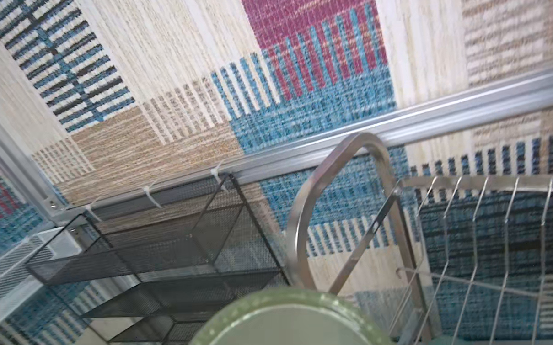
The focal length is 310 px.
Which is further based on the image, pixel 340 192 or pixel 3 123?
pixel 3 123

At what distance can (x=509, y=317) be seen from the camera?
0.454m

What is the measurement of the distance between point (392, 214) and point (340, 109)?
0.448 ft

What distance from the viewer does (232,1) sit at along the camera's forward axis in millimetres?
361

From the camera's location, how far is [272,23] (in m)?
0.361

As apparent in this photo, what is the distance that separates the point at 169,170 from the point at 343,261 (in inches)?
12.50

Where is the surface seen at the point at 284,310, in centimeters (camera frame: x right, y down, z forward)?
(0.2, 3.2, 7.2)

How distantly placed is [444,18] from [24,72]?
56.6 centimetres

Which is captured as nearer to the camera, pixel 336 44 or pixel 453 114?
pixel 453 114

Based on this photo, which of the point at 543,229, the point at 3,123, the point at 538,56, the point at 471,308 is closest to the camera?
the point at 538,56

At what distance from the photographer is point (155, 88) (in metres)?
0.441

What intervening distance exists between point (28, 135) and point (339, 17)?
0.541 meters

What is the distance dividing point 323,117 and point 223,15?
6.22 inches

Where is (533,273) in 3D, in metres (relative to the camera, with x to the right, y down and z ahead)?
(0.368, 0.135, 0.414)

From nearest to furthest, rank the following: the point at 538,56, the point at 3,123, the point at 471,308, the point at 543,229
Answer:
the point at 538,56
the point at 543,229
the point at 471,308
the point at 3,123

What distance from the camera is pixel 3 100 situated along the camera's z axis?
52.9cm

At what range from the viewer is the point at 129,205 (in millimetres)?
516

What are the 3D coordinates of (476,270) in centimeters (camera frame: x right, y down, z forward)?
(30.1, 13.9, 43.9)

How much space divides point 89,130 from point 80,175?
0.106m

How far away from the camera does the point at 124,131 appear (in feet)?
1.616

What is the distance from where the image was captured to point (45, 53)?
462 mm

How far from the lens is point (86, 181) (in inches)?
22.43

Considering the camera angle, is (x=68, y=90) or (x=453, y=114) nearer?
(x=453, y=114)
